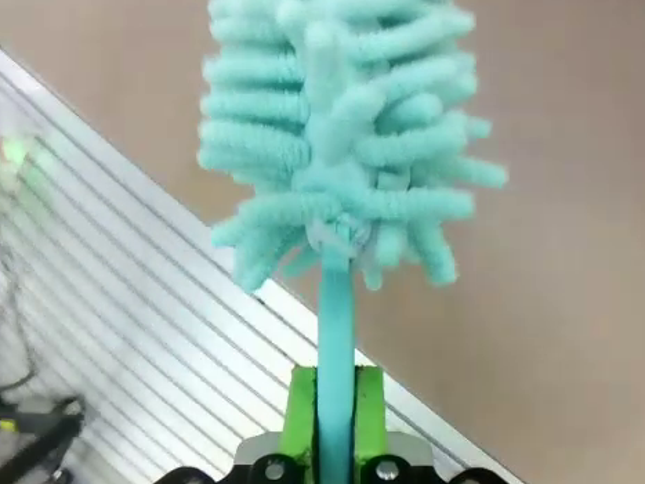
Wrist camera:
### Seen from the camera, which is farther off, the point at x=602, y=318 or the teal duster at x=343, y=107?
point at x=602, y=318

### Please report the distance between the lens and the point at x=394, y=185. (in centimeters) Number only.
11.2

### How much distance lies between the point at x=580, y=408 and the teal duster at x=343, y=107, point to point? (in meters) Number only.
0.356

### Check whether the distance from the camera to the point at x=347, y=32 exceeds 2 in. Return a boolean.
true

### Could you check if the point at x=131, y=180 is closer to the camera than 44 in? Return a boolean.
true

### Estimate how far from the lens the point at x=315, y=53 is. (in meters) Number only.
0.103

